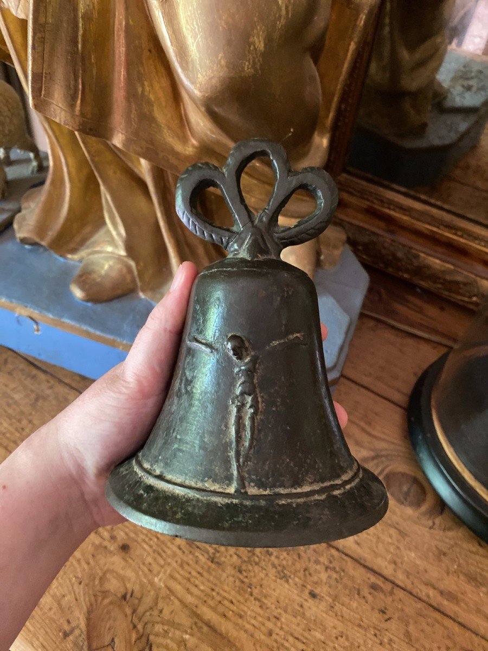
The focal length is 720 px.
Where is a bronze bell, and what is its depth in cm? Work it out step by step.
Position in the image: (250, 387)
Edge pixels: (246, 543), (256, 140)
Apparent size = sqrt((256 - 246)^2 + (543 - 140)^2) = 403 px
True size ≈ 19.2 cm
Distance from the camera = focal length * true size / apparent size = 720 * 19.2 / 403 = 34.3 cm
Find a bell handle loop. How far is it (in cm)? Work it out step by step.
Position in the image: (239, 204)
Edge pixels: (175, 195), (337, 200)
Apparent size = sqrt((337 - 175)^2 + (200 - 195)^2) = 162 px
True size ≈ 8.0 cm
Distance from the camera = focal length * true size / apparent size = 720 * 8.0 / 162 = 35.6 cm
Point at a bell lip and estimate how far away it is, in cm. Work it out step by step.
Position in the image: (299, 533)
Edge pixels: (109, 502), (383, 515)
Apparent size = sqrt((383 - 109)^2 + (515 - 502)^2) = 274 px
True size ≈ 12.2 cm
Distance from the camera = focal length * true size / apparent size = 720 * 12.2 / 274 = 32.1 cm
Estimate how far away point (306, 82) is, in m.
0.44
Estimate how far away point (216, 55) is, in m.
0.40
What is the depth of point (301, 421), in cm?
34.7
